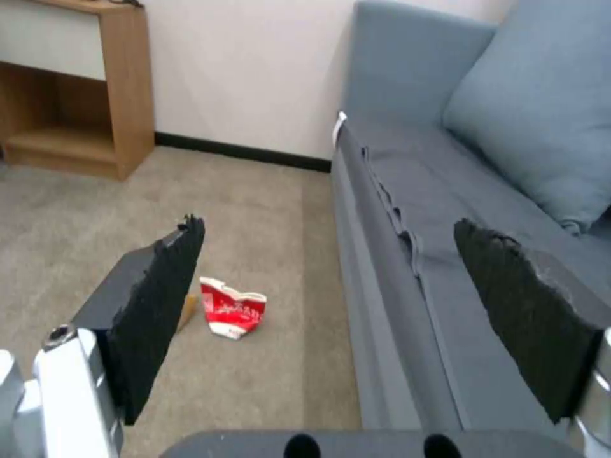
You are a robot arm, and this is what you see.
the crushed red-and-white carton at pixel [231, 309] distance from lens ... 0.757 m
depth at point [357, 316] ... 0.673 m
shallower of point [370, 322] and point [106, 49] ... point [370, 322]
